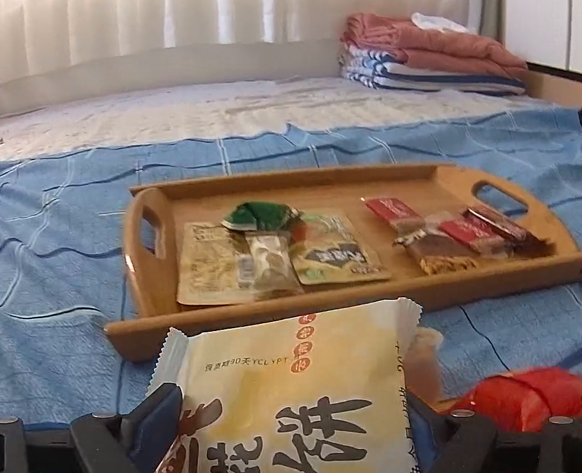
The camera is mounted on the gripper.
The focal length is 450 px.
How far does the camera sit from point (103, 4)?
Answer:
approx. 133.0 centimetres
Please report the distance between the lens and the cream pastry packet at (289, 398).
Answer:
approx. 13.4 centimetres
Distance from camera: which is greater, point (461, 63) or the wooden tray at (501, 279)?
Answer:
point (461, 63)
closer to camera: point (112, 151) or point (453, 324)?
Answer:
point (453, 324)
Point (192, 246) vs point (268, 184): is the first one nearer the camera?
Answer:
yes
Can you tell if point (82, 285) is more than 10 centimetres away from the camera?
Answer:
yes
